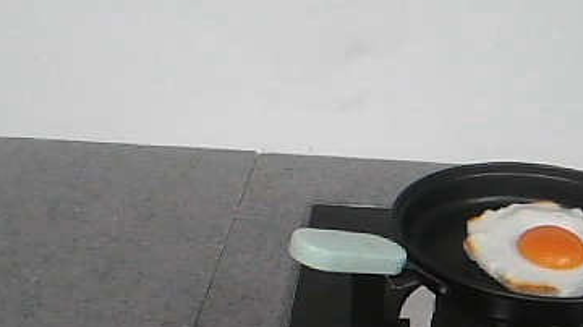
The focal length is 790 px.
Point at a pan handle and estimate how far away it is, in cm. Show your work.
Pixel: (319, 248)
Endpoints: (288, 246), (406, 258)
Size in pixels = √((406 - 288)² + (258 - 246)²) = 119 px
Real size ≈ 6.1 cm
Depth = focal length × real size / size in pixels = 790 × 6.1 / 119 = 40.5 cm
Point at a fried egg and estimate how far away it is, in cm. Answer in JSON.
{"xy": [543, 248], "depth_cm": 46.1}
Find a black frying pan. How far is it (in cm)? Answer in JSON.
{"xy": [434, 208], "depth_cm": 50.4}
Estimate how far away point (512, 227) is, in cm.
48.5
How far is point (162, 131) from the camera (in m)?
0.74
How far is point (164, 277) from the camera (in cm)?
56.4
